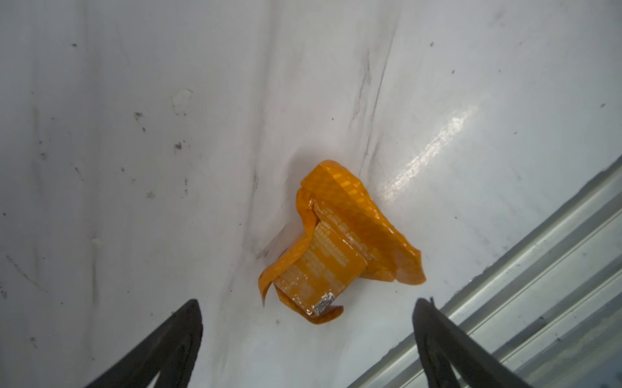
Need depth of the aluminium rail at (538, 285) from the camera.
0.125 m
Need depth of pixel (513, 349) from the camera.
0.133 m
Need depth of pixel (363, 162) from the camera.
0.112 m
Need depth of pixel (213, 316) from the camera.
0.134 m
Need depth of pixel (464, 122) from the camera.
0.107 m
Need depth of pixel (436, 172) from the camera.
0.113 m
